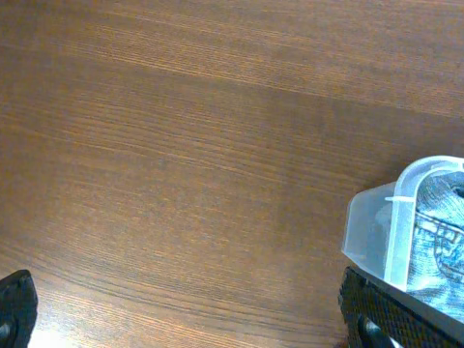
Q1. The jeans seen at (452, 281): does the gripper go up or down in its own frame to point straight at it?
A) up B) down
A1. B

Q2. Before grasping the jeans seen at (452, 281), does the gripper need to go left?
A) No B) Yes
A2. A

